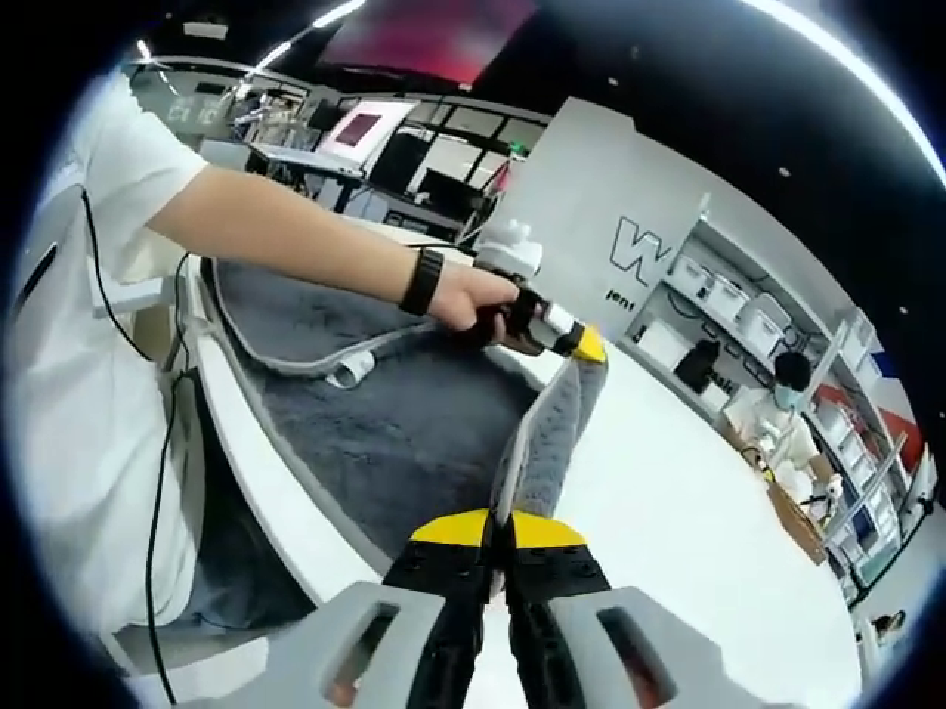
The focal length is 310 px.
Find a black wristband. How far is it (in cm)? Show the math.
Position in the image: (424, 279)
Edges: (411, 313), (435, 251)
Size in pixels = sqrt((435 - 411)**2 + (313 - 251)**2) = 66 px
True size ~ 6.2 cm
Distance from the camera = focal length * true size / size in pixels = 310 * 6.2 / 66 = 29.1 cm
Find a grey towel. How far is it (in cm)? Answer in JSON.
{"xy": [411, 446], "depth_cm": 20.7}
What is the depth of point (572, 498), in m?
0.249
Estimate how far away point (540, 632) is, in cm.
5.0
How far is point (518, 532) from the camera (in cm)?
9.1
